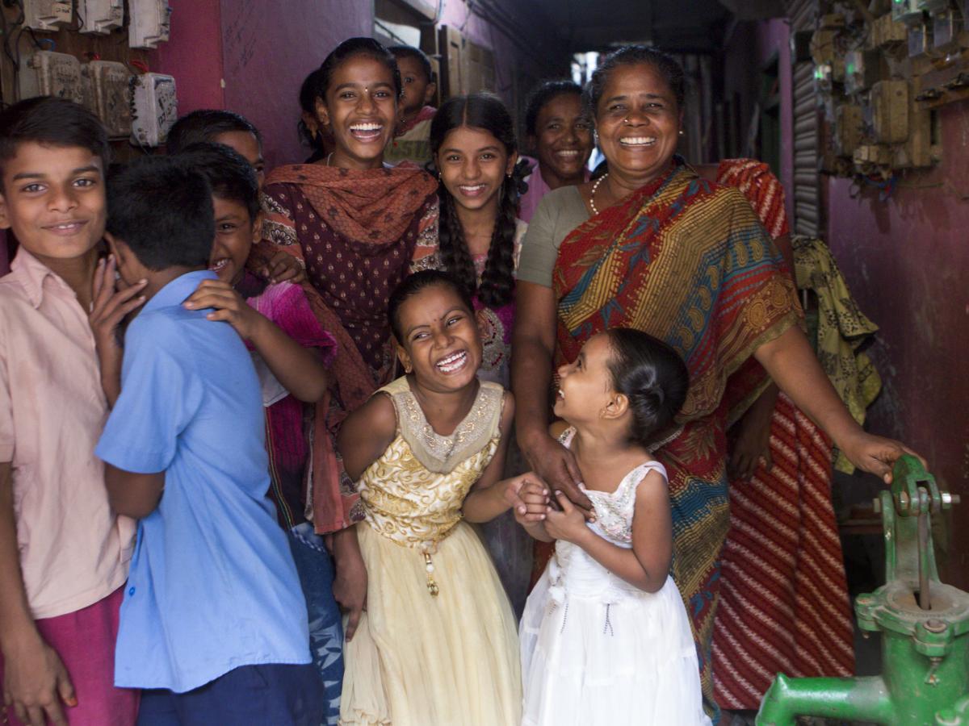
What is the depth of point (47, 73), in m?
2.15
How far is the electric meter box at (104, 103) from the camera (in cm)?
240.0
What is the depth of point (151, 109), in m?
2.53
